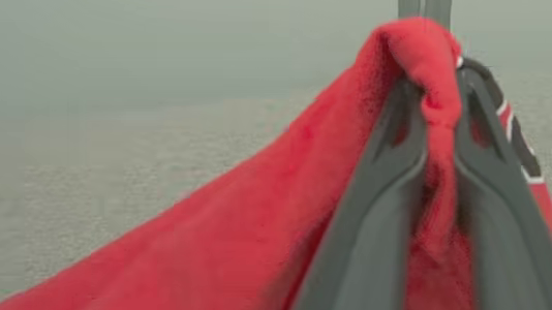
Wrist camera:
Operator: Is it pixel column 104, row 160 or pixel column 94, row 47 that's farther from the camera?
a) pixel column 94, row 47
b) pixel column 104, row 160
Robot: a)
Operator: Quick one: depth of pixel column 112, row 213?
a) 34.5 cm
b) 17.1 cm
Robot: a)
Operator: how far away is pixel column 94, row 47 from pixel column 61, row 73
a) 6.0 cm
b) 3.5 cm
Robot: a)
